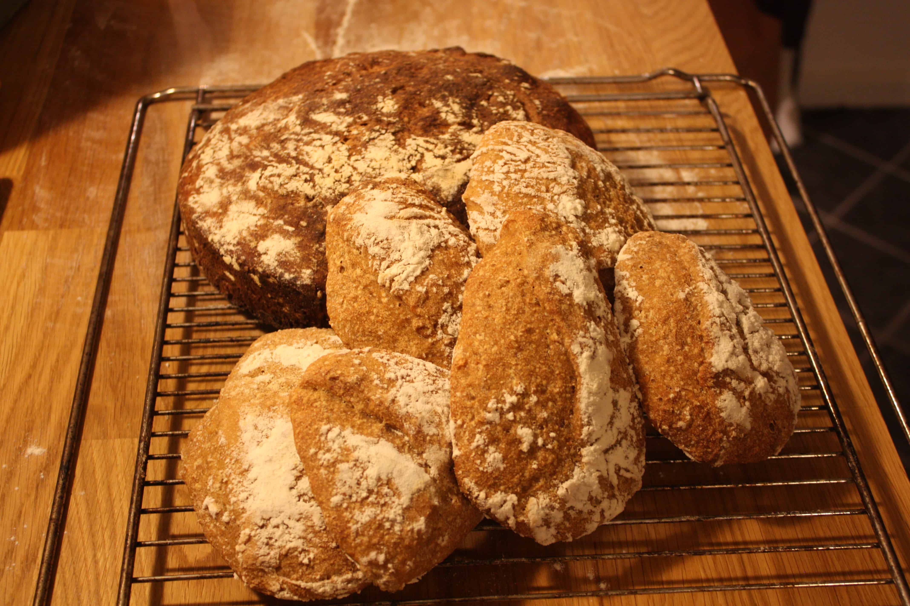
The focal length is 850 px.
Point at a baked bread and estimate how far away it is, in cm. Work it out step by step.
Pixel: (334, 153)
Endpoints: (192, 244), (516, 66)
Size in the image = sqrt((516 - 192)**2 + (244 - 66)**2) = 370 px
Actual size ~ 22.0 cm
Depth = focal length * actual size / size in the image = 850 * 22.0 / 370 = 50.5 cm
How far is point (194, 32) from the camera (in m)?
0.698
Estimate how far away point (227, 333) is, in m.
0.530
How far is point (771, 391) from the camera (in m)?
0.435
